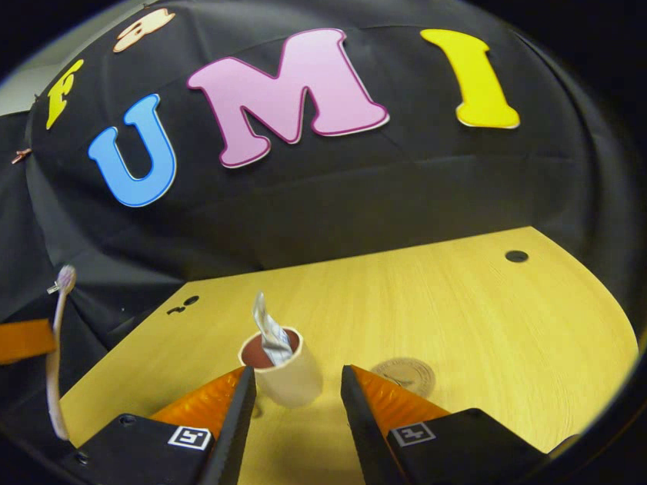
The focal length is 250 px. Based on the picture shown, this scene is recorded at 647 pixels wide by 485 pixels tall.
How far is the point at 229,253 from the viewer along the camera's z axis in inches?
25.13

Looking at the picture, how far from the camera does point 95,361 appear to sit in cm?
55.3

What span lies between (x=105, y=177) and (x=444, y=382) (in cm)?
88.7

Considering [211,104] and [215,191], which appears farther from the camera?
[215,191]

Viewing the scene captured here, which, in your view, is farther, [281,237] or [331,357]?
[281,237]

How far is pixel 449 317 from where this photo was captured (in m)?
0.321

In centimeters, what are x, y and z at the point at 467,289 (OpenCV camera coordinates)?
(25.2, 8.4, 36.7)

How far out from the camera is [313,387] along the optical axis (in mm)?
245

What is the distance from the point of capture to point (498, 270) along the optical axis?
379 mm

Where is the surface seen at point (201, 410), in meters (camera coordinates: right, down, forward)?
(-0.053, 0.086, 0.076)

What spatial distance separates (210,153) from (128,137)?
26.5 cm

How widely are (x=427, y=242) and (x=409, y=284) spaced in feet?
0.590

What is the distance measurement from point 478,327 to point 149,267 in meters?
0.894

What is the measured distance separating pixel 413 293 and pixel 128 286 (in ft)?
2.906

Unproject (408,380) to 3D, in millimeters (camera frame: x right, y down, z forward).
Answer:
(109, 182, 238)

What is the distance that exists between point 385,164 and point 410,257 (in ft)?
0.768

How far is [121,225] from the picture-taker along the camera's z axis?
0.579 metres

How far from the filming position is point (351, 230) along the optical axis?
1.870 ft

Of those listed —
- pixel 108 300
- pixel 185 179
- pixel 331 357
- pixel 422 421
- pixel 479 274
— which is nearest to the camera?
pixel 422 421

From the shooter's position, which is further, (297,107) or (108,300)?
(108,300)

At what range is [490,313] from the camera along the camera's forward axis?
29.2 cm

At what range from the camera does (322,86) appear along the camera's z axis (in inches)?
15.19

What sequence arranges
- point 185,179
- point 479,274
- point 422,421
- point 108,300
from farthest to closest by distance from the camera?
point 108,300 > point 185,179 > point 479,274 > point 422,421
